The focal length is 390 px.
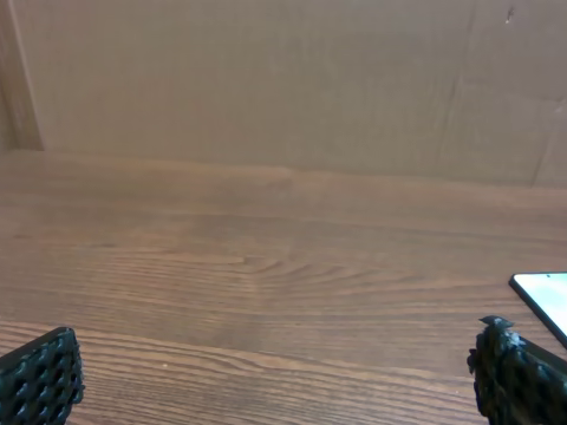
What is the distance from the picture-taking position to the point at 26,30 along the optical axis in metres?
0.566

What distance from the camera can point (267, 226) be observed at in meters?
0.465

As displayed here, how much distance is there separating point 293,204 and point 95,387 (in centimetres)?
31.8

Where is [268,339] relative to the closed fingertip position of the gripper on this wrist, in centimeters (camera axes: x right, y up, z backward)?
(-0.7, -7.0, -21.9)

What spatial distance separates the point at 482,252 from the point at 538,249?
0.066 metres

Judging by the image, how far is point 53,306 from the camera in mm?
336

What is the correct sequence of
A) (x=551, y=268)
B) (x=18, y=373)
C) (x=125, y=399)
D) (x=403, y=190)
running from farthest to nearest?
(x=403, y=190) → (x=551, y=268) → (x=125, y=399) → (x=18, y=373)

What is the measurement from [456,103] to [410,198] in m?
0.155

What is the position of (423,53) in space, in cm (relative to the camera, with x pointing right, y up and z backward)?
(19.0, 21.7, -53.1)

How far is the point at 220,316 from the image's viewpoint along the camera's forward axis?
1.095 feet

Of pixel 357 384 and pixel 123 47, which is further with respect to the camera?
pixel 123 47

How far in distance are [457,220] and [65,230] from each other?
0.482 metres

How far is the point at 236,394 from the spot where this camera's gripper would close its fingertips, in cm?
20.1

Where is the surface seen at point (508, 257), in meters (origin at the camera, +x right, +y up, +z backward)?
(0.244, -0.049, -0.426)

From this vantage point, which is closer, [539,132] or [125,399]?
[125,399]

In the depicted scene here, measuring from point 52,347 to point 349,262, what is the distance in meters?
0.354

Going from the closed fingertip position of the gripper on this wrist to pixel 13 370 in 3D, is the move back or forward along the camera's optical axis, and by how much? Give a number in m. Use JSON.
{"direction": "back", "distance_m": 0.030}

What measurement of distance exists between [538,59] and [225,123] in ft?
1.452

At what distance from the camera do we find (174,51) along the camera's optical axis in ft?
1.838

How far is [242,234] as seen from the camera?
1.469 feet

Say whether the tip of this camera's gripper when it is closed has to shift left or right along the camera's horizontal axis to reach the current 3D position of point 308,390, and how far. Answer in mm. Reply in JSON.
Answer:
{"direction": "right", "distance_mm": 23}

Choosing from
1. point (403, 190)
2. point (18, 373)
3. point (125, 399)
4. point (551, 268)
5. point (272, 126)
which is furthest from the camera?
point (272, 126)

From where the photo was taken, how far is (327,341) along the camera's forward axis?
0.315 meters

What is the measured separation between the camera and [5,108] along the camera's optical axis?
0.629 meters

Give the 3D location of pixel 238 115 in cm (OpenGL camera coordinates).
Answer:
(-7.1, 15.1, -59.4)

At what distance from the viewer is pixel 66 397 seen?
0.079 m
